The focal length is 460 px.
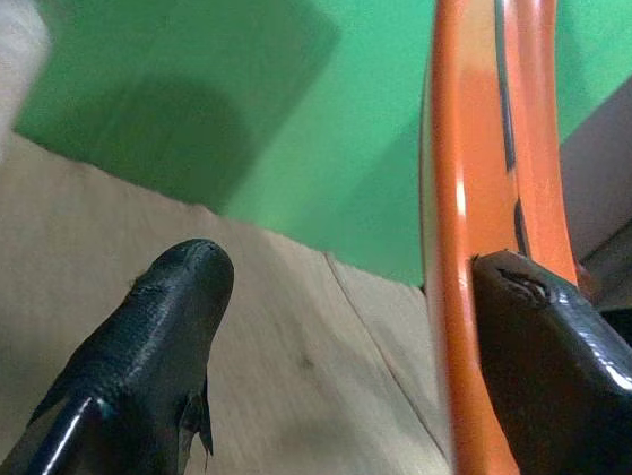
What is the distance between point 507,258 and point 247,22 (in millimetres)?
292

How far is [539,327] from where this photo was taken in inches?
2.88

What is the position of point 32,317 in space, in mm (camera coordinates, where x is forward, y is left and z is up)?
(213, 134, -38)

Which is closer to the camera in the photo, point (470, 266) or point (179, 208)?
point (470, 266)

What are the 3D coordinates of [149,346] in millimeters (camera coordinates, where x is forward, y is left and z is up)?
(63, 23, -15)

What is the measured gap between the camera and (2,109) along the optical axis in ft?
0.697

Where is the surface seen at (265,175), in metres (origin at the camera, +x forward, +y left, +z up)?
(0.417, 0.046, 0.056)

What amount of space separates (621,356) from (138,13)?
314 millimetres

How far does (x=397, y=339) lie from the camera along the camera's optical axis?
0.505m

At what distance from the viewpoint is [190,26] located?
0.305m

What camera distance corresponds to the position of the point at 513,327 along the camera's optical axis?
0.261 feet

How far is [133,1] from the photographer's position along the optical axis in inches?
11.07

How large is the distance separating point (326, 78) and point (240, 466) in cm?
29.1

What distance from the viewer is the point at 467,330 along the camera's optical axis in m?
0.086

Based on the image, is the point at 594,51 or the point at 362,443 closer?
the point at 362,443

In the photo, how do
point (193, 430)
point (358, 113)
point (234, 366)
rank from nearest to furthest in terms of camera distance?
point (193, 430) → point (234, 366) → point (358, 113)

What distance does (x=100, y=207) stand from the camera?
0.313m

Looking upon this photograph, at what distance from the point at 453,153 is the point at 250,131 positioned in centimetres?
30.4

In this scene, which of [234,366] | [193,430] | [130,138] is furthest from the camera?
[130,138]

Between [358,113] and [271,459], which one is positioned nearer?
[271,459]

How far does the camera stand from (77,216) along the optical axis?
0.949ft

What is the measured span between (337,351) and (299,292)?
0.065 metres

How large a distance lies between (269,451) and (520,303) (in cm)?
21.1
